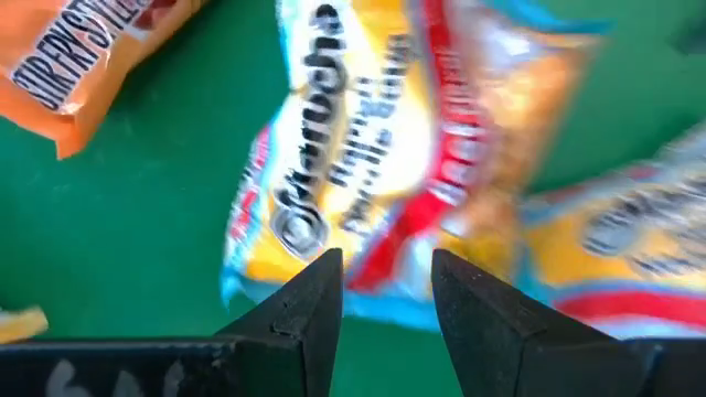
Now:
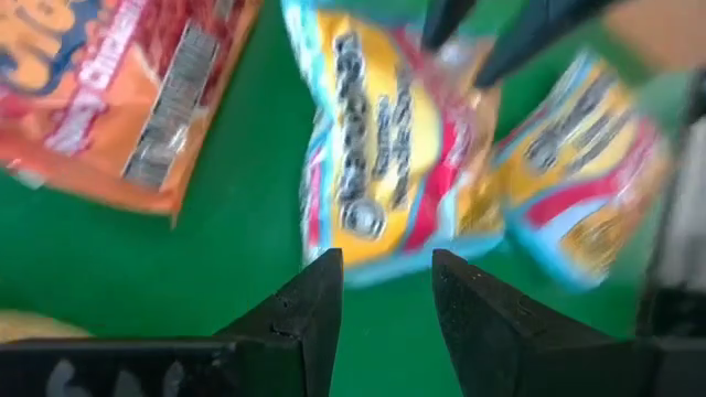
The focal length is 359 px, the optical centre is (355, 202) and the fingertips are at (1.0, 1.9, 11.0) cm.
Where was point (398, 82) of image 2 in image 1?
[390, 64]
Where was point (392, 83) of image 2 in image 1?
[380, 62]
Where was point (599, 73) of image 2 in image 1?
out of view
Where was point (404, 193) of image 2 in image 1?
[362, 213]
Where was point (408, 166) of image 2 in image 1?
[378, 181]
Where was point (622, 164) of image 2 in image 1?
out of view
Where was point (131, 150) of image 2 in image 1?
[28, 50]
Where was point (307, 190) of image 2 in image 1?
[247, 174]
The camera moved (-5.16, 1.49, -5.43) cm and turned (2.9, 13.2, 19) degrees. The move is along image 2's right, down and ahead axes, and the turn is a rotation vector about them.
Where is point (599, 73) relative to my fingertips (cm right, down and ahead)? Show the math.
Same point in image 1: out of view, so can't triangulate
Estimated depth ~ 23.4 cm
Right of the camera ~ 16.1 cm
Down from the camera ~ -8.5 cm
Offset = (right, down, depth) - fingertips = (16.1, -8.5, 23.4) - (1.0, 1.9, 11.0) = (15.1, -10.4, 12.4) cm
Between the fingers? no
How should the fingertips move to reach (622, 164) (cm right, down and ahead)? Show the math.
Same point in image 1: out of view, so can't triangulate
Estimated depth ~ 21.6 cm
Right of the camera ~ 16.3 cm
Down from the camera ~ -2.3 cm
Offset = (right, down, depth) - fingertips = (16.3, -2.3, 21.6) - (1.0, 1.9, 11.0) = (15.3, -4.2, 10.6) cm
Between the fingers? no
